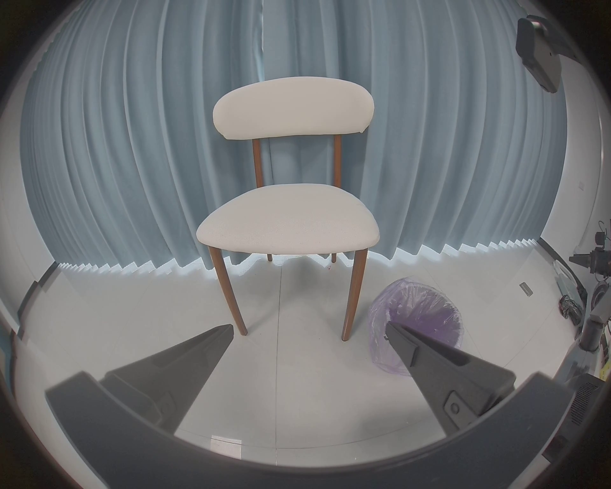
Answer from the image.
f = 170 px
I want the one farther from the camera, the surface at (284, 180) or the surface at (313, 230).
The surface at (284, 180).

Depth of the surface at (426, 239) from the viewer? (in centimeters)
87.8 centimetres.

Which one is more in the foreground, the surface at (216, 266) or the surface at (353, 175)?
The surface at (216, 266).

